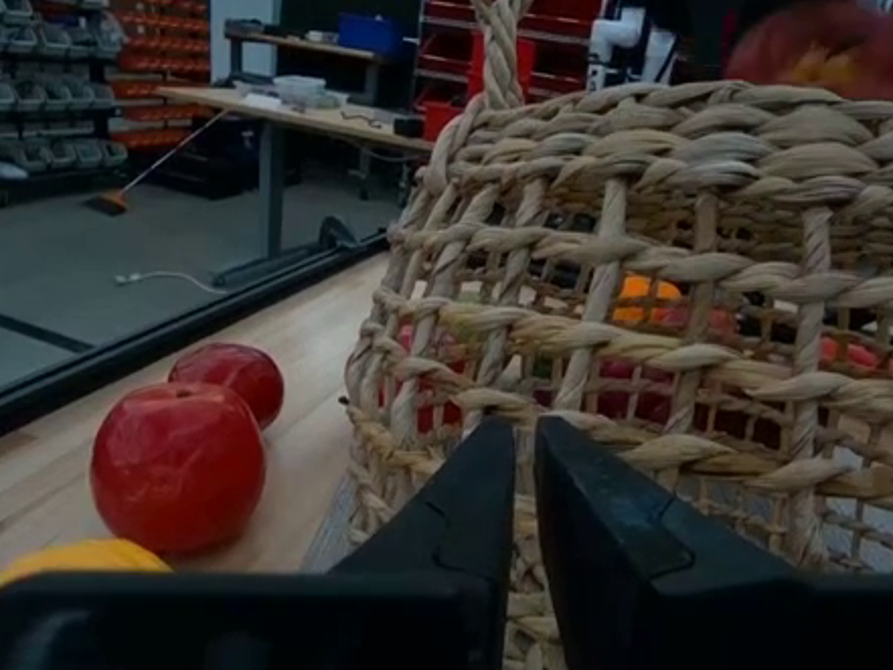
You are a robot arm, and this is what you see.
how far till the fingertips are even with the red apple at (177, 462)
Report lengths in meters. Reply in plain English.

It's 0.150 m.

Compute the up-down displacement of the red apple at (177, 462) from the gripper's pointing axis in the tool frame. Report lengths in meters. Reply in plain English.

Roughly 0.093 m down.

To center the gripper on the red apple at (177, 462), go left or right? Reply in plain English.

That's left.

